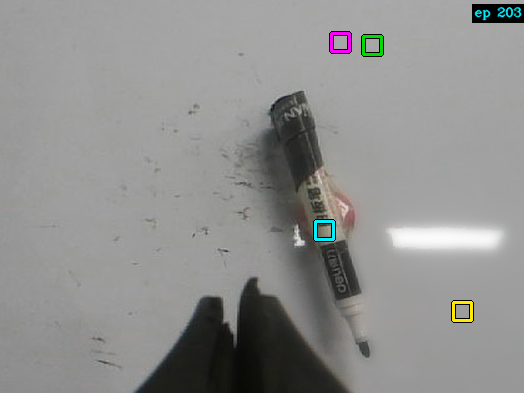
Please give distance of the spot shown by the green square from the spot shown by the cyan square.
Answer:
115 millimetres
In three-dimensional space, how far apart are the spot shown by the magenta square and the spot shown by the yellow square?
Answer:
163 millimetres
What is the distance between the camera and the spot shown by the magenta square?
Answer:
351 millimetres
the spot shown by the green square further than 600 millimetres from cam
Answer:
nope
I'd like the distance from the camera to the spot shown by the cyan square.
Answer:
310 millimetres
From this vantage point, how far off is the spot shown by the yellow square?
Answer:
334 millimetres
